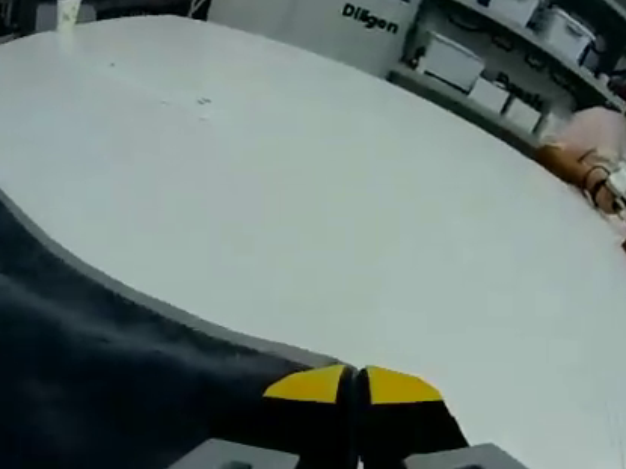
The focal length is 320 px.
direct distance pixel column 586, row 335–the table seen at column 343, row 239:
26.2 cm.
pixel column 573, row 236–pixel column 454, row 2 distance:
222.7 cm.
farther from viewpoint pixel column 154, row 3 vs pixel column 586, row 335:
Pixel column 154, row 3.
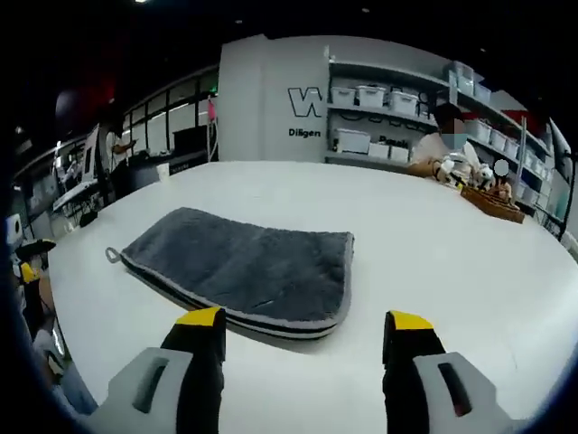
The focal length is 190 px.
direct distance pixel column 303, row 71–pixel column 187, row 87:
275.0 cm.
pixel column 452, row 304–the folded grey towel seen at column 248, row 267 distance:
28.5 cm.
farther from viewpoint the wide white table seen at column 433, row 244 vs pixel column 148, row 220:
Pixel column 148, row 220.
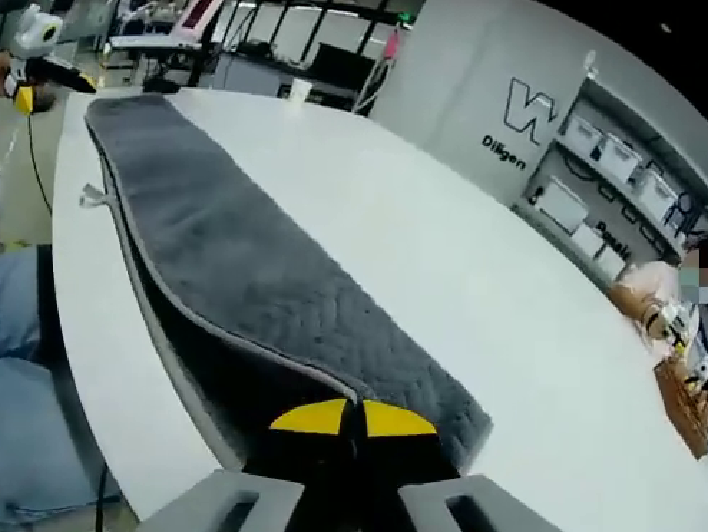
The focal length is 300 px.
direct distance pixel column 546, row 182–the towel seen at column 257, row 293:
242.9 cm.
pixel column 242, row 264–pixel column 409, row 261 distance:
20.8 cm.
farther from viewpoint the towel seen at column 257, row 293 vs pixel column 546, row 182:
Pixel column 546, row 182.
